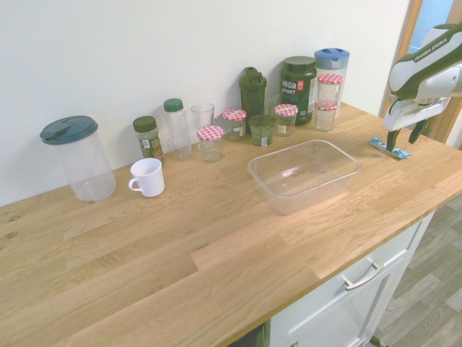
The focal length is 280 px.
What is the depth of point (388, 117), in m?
0.761
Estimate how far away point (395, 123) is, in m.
0.760
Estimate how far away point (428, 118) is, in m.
0.818
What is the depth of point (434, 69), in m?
0.533
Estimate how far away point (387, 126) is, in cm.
77.2
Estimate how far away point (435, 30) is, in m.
0.639
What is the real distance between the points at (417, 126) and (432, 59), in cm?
36.5
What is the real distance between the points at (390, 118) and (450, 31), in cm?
28.2
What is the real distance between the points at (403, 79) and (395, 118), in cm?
16.0
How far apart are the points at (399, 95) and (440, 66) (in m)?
0.122
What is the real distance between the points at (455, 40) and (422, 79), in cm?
9.8
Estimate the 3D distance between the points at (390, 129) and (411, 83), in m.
0.195
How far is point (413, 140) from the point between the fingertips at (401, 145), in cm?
4.2
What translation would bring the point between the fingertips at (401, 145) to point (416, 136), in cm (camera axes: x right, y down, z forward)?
3.9, -2.5, -1.2
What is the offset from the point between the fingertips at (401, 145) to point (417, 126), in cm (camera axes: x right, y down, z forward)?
3.3, -5.3, -2.8
